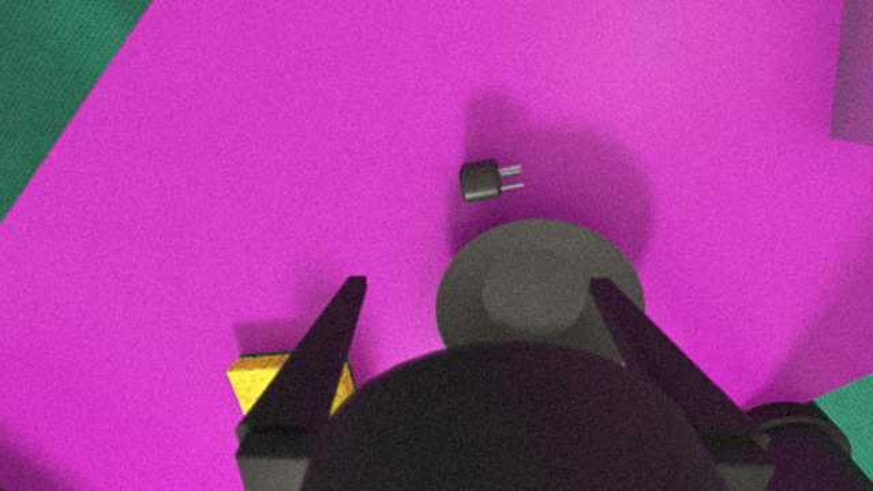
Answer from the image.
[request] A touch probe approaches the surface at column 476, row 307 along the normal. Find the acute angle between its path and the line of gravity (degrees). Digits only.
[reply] 41
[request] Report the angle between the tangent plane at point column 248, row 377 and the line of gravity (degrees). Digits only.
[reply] 88
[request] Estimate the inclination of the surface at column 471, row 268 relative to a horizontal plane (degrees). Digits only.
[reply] 43
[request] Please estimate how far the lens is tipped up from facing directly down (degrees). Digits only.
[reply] 23
